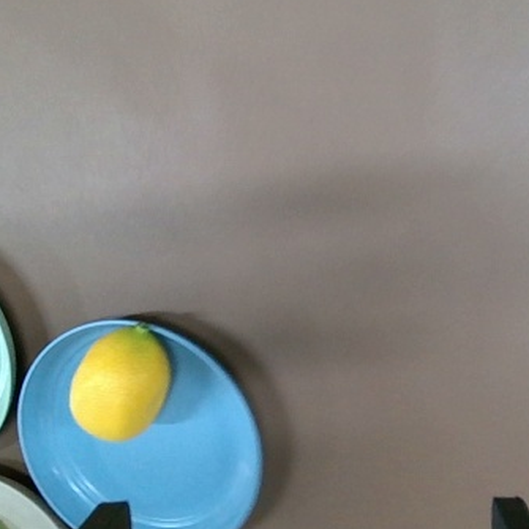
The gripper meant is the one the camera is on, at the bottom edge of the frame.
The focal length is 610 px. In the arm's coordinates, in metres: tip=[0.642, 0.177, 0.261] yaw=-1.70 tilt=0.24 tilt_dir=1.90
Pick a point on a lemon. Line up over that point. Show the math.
Lemon: pixel (120, 381)
Going straight down, the gripper lands at: (418, 287)
Offset right in the picture ≈ -0.196 m
Offset up in the picture ≈ -0.060 m
Picture right, in the arm's axes = (cos(yaw), sin(yaw)) = (cos(-1.70), sin(-1.70)) = (-0.129, -0.992)
Picture up, in the arm's axes = (-sin(yaw), cos(yaw)) = (0.992, -0.129)
Move = offset right * picture right + offset up * picture up = -0.196 * (-0.129, -0.992) + (-0.060) * (0.992, -0.129) = (-0.034, 0.202) m
Target = tip + move = (0.642, 0.177) + (-0.034, 0.202) = (0.608, 0.379) m
Length of the move = sqrt((-0.034)^2 + 0.202^2) = 0.205 m
Lined up to begin with (within 0.02 m)? 0.205 >= 0.02, so no
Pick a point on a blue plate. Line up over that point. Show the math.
Blue plate: pixel (187, 476)
Going straight down, the gripper lands at: (418, 287)
Offset right in the picture ≈ -0.177 m
Offset up in the picture ≈ -0.156 m
Picture right, in the arm's axes = (cos(yaw), sin(yaw)) = (cos(-1.70), sin(-1.70)) = (-0.129, -0.992)
Picture up, in the arm's axes = (-sin(yaw), cos(yaw)) = (0.992, -0.129)
Move = offset right * picture right + offset up * picture up = -0.177 * (-0.129, -0.992) + (-0.156) * (0.992, -0.129) = (-0.132, 0.196) m
Target = tip + move = (0.642, 0.177) + (-0.132, 0.196) = (0.510, 0.373) m
Length of the move = sqrt((-0.132)^2 + 0.196^2) = 0.236 m
Lined up to begin with (within 0.02 m)? 0.236 >= 0.02, so no
